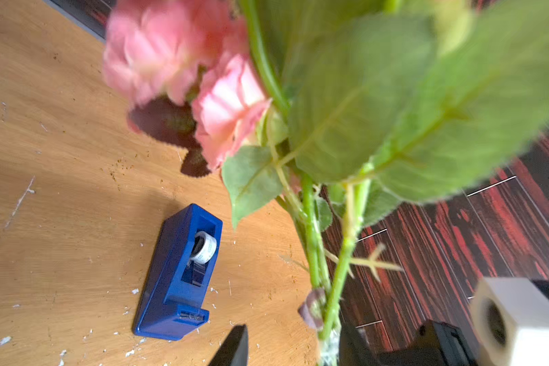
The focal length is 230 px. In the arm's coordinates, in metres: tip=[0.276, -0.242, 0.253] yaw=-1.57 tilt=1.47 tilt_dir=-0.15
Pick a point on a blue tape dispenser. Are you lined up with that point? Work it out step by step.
Blue tape dispenser: pixel (171, 315)
Spot straight below the gripper: below the image
Error right in the image ≈ 0.048 m
Error up in the image ≈ 0.083 m
Image right, in the arm's axes = (cos(yaw), sin(yaw)) = (cos(-1.57), sin(-1.57)) = (0.001, -1.000)
Image up, in the arm's axes = (-sin(yaw), cos(yaw)) = (1.000, 0.001)
Move = error right × image right + error up × image up = 0.048 × (0.001, -1.000) + 0.083 × (1.000, 0.001) = (0.083, -0.048) m
Target = tip + move = (0.276, -0.242) + (0.083, -0.048) = (0.359, -0.290) m
Distance to move = √(0.083² + (-0.048)²) = 0.096 m
Lined up (within 0.02 m)? 0.096 ≥ 0.02, so no
